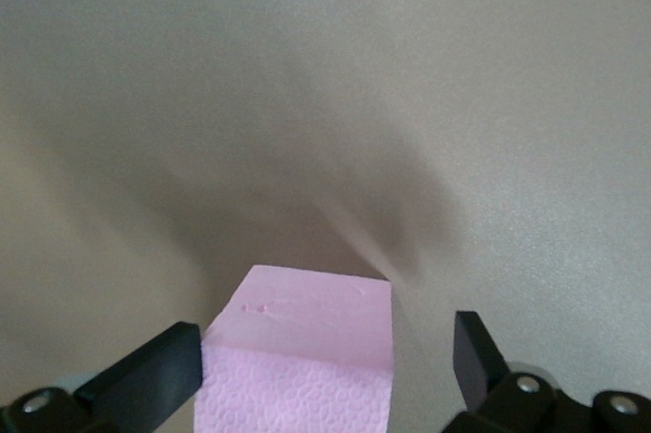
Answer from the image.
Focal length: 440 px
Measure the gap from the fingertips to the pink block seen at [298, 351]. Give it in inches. 1.3 inches
